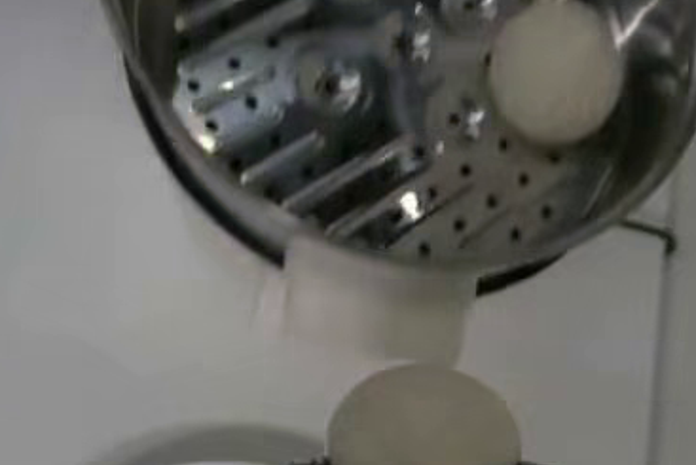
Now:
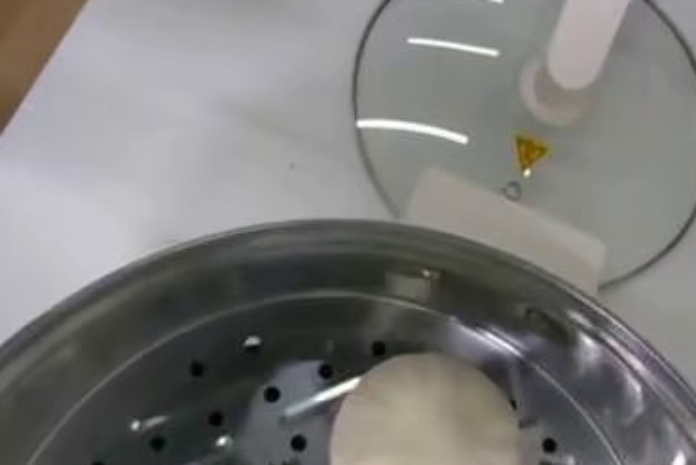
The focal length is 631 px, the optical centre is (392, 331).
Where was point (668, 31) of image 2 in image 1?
out of view
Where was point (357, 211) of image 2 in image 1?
out of view
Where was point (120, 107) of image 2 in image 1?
out of view
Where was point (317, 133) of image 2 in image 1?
out of view
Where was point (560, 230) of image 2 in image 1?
out of view
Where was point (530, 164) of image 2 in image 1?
out of view
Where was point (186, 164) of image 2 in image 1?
out of view
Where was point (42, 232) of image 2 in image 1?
out of view
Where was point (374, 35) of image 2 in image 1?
out of view
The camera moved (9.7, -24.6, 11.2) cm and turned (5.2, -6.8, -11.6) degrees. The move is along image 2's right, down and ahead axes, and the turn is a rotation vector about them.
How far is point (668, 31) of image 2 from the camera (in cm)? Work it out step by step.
Same point in image 1: out of view, so can't triangulate
Estimated depth: about 51.1 cm
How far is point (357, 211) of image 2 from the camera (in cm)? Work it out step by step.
Same point in image 1: out of view, so can't triangulate
Estimated depth: about 44.6 cm
